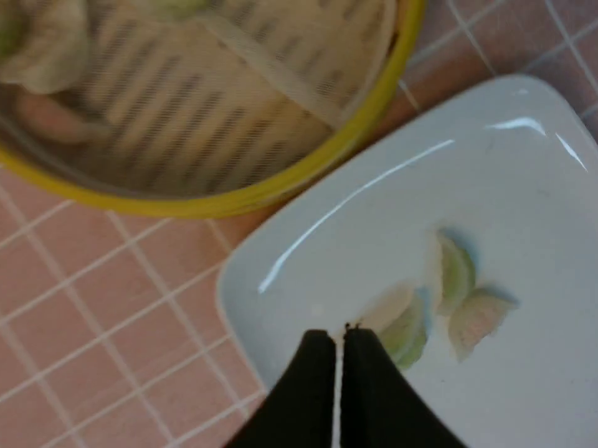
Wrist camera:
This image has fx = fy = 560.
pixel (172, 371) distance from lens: 0.346 m
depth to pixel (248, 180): 0.312 m
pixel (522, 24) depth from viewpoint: 0.325 m
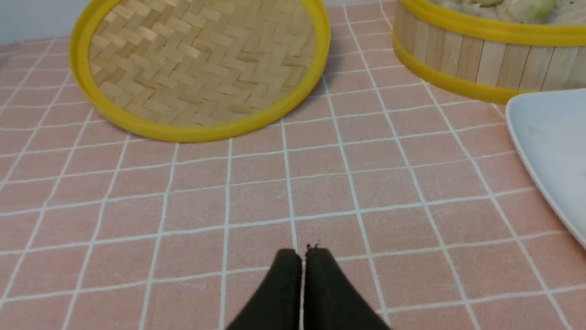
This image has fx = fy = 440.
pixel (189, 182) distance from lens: 0.352 m
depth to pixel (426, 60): 0.423 m
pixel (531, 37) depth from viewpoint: 0.350 m
